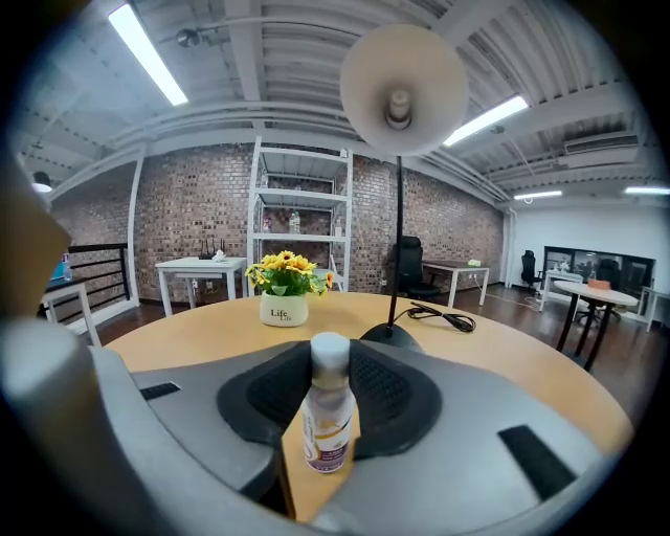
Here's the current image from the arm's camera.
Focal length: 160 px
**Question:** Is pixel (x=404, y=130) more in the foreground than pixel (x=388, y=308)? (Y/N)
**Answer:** Y

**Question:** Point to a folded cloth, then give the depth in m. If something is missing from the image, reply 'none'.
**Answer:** none

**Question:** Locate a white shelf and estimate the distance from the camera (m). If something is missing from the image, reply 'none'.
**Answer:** (x=300, y=238), 1.50 meters

